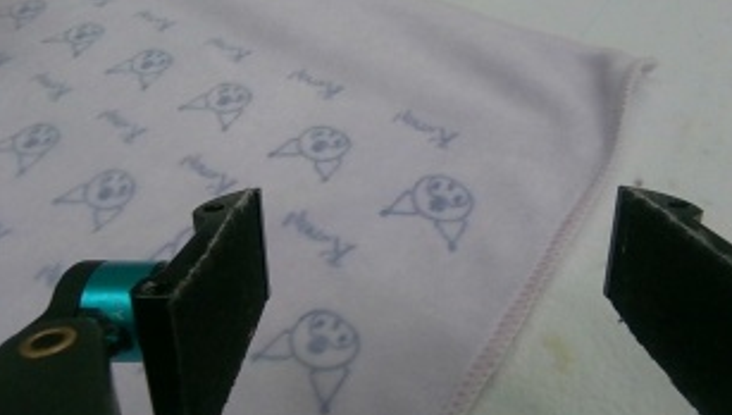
* **nearer item, the spot at pixel (697, 75) vs the spot at pixel (625, 411):** the spot at pixel (625, 411)
* **camera proximity the spot at pixel (118, 65) vs the spot at pixel (406, 101):** the spot at pixel (406, 101)
* **range to the cloth seen at (239, 110):** 0.219 metres
* **depth of the spot at pixel (337, 149):** 0.199 metres
* **camera range to the spot at pixel (129, 110):** 0.228 metres
